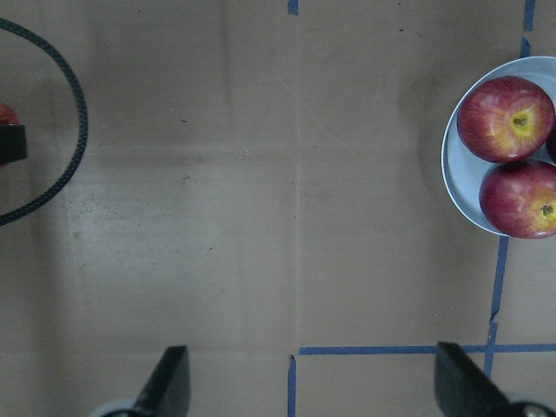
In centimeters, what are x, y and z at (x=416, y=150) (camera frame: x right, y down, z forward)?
(14.6, -6.3, 43.0)

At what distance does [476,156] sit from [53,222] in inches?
18.19

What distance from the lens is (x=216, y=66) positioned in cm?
40.9

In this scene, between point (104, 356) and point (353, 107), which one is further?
point (104, 356)

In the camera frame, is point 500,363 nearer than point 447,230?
No

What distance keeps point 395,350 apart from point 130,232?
0.338m

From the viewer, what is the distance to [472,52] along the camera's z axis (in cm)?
40.8

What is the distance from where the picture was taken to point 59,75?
16.15 inches

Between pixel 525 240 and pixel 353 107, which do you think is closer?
pixel 353 107

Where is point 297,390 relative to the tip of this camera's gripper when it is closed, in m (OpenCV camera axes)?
(0.010, 0.164, 0.333)

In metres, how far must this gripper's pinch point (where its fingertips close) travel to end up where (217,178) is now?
0.300

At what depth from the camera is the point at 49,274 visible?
1.502 ft

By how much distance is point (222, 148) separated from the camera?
42.8 cm

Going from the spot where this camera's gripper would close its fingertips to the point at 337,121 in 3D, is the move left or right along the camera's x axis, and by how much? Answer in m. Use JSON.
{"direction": "right", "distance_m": 0.049}

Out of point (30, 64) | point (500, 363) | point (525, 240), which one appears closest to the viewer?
point (30, 64)

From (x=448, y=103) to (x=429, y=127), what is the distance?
0.030m

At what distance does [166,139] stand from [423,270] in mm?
320

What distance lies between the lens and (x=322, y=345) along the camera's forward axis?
48.0cm

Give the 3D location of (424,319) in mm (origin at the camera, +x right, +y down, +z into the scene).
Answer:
(171, 129, 474)

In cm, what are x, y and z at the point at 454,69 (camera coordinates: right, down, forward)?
(17.9, -14.4, 41.1)

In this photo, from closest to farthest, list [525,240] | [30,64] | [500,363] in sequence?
[30,64]
[525,240]
[500,363]

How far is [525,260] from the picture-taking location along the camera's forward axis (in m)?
0.458

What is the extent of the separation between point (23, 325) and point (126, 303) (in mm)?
126

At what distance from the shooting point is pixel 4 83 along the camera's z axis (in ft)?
1.350

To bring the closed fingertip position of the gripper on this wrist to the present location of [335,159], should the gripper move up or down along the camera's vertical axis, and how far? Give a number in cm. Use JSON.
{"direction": "up", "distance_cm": 11.2}

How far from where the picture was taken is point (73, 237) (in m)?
0.449

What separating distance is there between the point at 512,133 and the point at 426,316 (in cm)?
22.8
